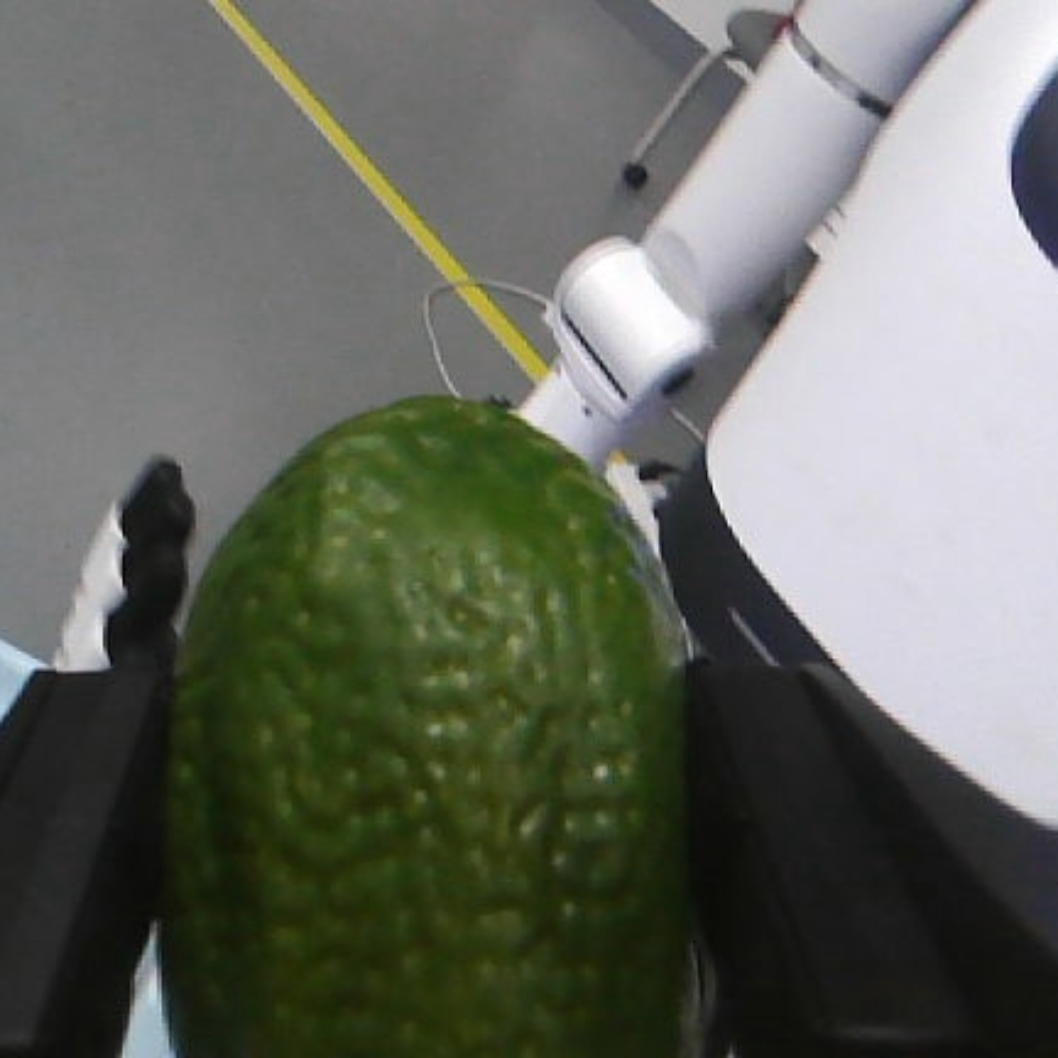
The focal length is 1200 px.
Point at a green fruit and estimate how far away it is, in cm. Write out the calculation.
Position in the image: (424, 775)
Opposite edges: (172, 728), (682, 728)
Size in the image = 682 - 172 = 510 px
Real size: about 4.6 cm
Depth = focal length * real size / size in the image = 1200 * 4.6 / 510 = 10.8 cm
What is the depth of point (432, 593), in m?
0.106
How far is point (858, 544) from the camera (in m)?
0.544
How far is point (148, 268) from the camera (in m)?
2.008
